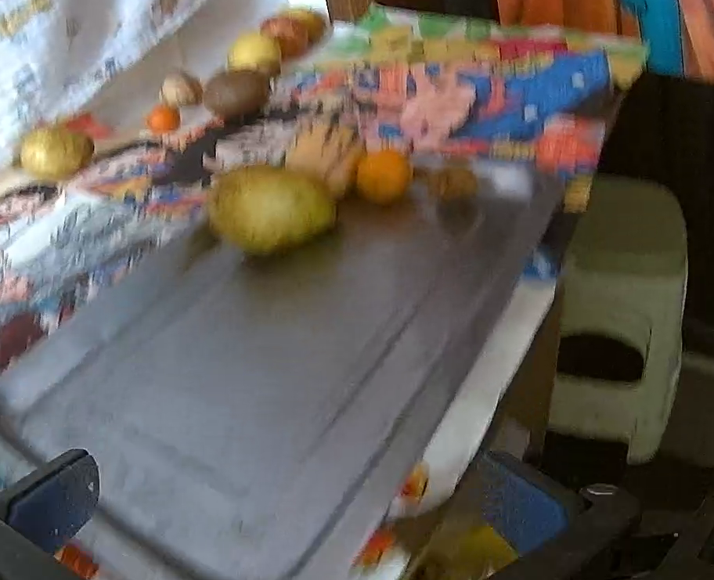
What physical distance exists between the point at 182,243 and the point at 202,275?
0.03 m

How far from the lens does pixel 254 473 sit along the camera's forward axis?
203mm

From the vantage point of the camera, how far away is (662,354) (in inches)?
29.61

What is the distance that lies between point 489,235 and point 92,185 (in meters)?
0.32

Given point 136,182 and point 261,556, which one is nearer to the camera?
point 261,556

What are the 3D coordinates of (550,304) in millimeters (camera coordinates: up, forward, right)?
(-6, 262, 90)

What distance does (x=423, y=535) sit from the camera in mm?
175

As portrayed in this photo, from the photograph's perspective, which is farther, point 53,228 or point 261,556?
point 53,228

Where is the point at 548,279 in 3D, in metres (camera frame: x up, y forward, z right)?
(0.006, 0.265, 0.090)

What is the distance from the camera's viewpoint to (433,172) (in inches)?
13.01

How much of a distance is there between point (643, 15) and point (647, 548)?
88.1 centimetres

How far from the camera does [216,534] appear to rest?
18.2 centimetres

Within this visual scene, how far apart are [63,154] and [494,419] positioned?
0.44 meters

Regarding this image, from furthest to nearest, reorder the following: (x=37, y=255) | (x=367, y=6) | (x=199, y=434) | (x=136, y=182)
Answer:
(x=367, y=6)
(x=136, y=182)
(x=37, y=255)
(x=199, y=434)

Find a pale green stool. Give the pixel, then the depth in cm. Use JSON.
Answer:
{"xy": [625, 315], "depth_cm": 73.8}

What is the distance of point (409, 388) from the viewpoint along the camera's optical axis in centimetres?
22.6

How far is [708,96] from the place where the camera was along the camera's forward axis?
2.439 ft

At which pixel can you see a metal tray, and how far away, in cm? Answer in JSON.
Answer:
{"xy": [265, 401], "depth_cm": 23.3}

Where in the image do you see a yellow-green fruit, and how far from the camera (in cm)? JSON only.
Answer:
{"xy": [269, 210], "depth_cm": 29.9}

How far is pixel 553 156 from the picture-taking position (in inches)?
14.41
